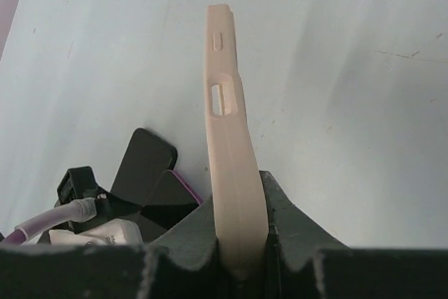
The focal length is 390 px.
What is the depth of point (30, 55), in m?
0.66
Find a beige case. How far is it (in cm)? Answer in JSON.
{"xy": [241, 224], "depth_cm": 9.0}
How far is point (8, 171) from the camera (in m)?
0.64
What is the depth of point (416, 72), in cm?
27.9
